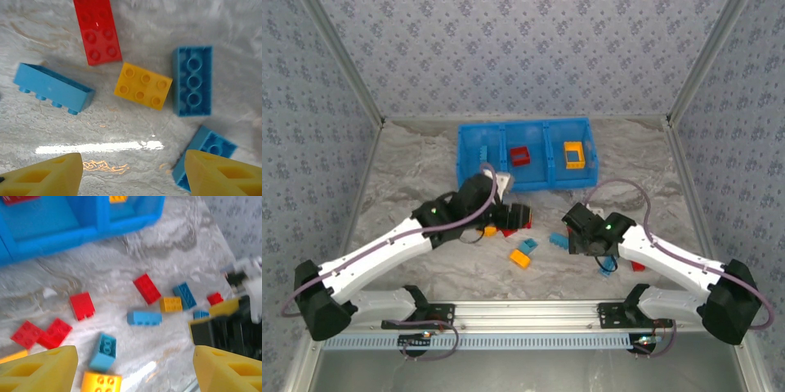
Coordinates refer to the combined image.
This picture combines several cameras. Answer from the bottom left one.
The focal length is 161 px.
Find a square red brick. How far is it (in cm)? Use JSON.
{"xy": [82, 305], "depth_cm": 26.6}
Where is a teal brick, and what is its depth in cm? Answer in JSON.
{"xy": [103, 351], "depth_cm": 26.3}
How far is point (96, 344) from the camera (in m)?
0.286
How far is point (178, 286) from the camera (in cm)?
38.4
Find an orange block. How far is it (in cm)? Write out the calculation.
Position in the image: (101, 383)
Edges: (82, 381), (120, 385)
Span in pixels = √((120 − 82)² + (385 − 381)²) = 38 px
True span ≈ 6.1 cm
Depth = focal length × true span / span in pixels = 161 × 6.1 / 38 = 25.8 cm
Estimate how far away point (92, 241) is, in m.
0.315
